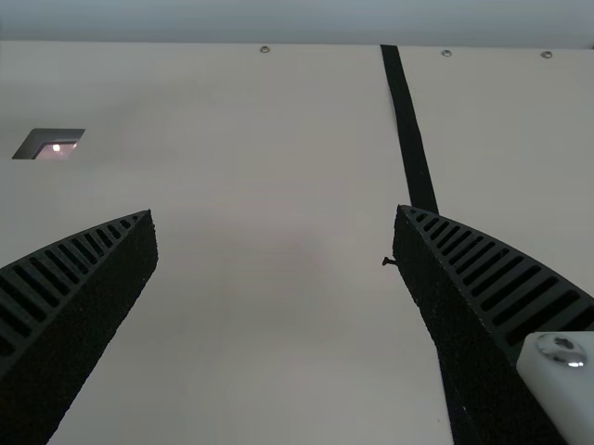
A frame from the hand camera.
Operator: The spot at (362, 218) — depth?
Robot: 33.5 cm.
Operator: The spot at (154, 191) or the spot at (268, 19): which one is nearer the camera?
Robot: The spot at (154, 191).
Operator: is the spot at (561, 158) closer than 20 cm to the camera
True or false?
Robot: False.
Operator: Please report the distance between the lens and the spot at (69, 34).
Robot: 57.1 cm.
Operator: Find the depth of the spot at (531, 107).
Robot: 43.5 cm.
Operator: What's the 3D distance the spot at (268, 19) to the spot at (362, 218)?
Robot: 38.1 cm.
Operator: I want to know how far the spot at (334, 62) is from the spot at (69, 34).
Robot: 42.7 cm.
